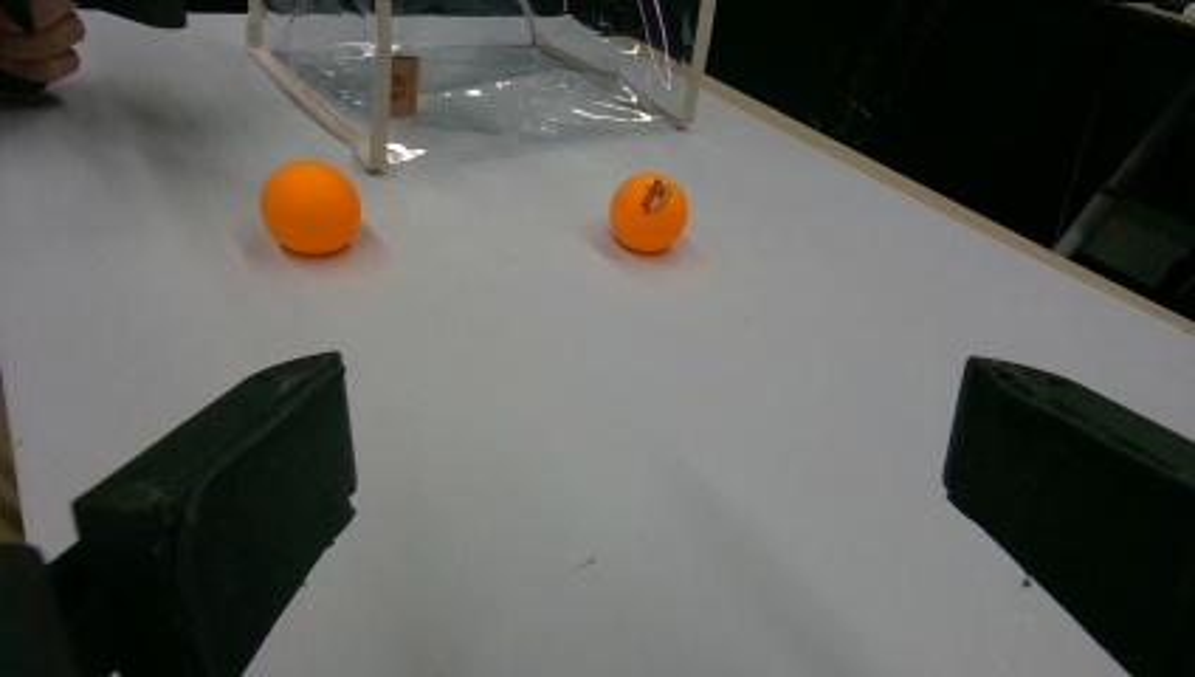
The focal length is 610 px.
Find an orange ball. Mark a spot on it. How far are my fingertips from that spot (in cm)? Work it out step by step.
Where the fingertips would meet: pixel (644, 384), depth ~ 11.2 cm
Orange ball: pixel (308, 190), depth ~ 25.1 cm
Forward = object depth - fingertip depth = 25.1 - 11.2 = 13.9 cm
Right of the fingertips ~ -12.7 cm
Down from the fingertips ~ -6.9 cm
Straight-line distance = sqrt(forward**2 + right**2 + down**2) = sqrt(13.9**2 + (-12.7)**2 + (-6.9)**2) = 20.1 cm
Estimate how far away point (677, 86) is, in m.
0.460
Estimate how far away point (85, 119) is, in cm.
32.1
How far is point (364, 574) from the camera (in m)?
0.168
